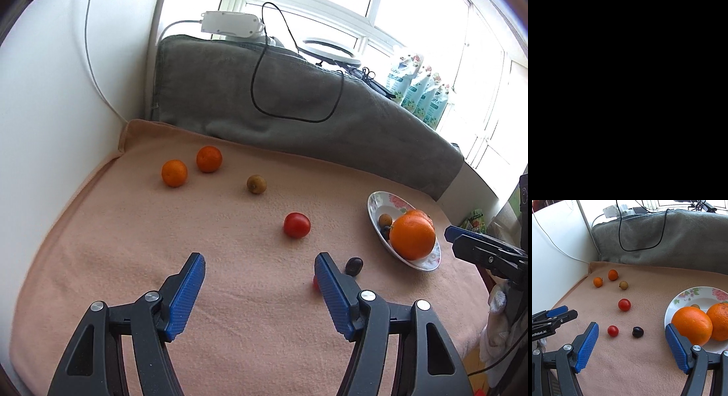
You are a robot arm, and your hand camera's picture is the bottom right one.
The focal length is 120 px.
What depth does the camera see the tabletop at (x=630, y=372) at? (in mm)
176 millimetres
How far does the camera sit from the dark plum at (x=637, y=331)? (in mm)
227 millimetres
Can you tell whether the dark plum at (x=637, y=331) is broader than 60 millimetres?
No
